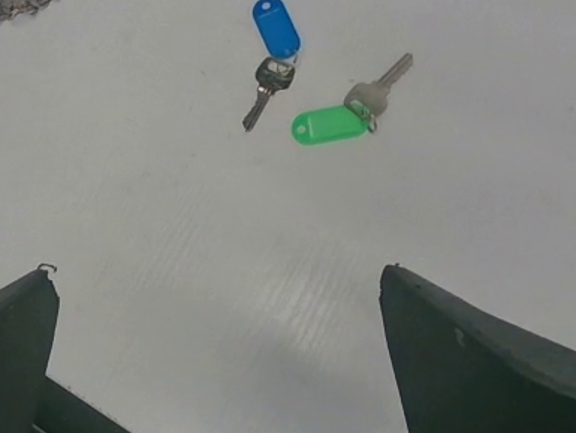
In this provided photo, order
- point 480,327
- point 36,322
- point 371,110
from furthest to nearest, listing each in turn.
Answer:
point 371,110
point 36,322
point 480,327

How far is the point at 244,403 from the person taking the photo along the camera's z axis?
346mm

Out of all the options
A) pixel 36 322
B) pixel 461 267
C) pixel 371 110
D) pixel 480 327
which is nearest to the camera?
pixel 480 327

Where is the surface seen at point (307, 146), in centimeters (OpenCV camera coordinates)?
(1.1, -4.4, 37.2)

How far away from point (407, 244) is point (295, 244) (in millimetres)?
66

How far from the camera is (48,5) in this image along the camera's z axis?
1.369 ft

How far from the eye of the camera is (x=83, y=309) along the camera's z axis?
0.37m

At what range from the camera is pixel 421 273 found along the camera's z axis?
1.146ft

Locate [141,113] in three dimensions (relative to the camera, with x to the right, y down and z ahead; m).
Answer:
(-0.100, -0.071, 0.391)

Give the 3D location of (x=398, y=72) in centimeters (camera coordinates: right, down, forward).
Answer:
(6.8, -9.0, 37.4)

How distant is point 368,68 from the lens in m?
0.38

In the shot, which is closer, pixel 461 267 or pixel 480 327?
pixel 480 327

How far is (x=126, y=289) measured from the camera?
0.37 m

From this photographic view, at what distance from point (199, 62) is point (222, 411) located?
22.7cm

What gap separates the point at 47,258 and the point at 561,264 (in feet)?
1.04

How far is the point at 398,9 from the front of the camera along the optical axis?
38.3 cm

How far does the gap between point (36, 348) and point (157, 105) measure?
0.29 metres

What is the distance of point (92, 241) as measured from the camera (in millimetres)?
377

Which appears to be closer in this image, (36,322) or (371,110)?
(36,322)

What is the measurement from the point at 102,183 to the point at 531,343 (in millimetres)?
332

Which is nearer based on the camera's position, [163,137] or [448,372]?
[448,372]

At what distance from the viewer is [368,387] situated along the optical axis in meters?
0.34

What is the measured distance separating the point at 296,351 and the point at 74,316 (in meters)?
0.15
